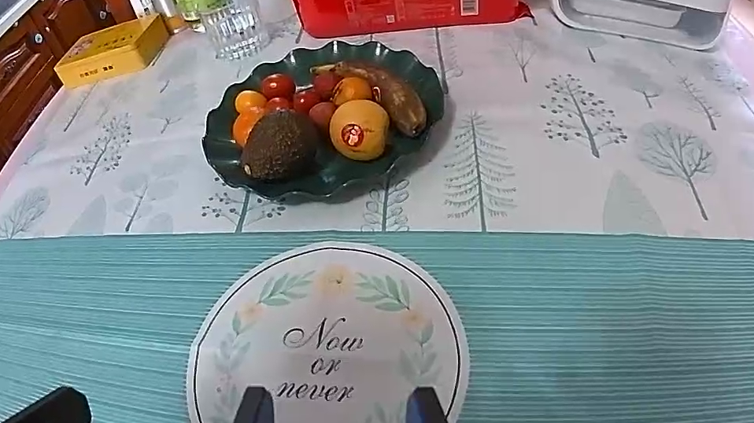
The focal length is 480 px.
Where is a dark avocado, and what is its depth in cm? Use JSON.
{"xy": [282, 144], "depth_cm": 39.2}
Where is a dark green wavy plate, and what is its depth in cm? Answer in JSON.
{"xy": [334, 175], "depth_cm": 42.5}
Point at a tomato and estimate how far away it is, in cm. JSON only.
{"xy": [278, 83], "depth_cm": 48.6}
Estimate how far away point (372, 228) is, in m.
0.393
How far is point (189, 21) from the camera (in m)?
0.667
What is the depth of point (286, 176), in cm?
41.5
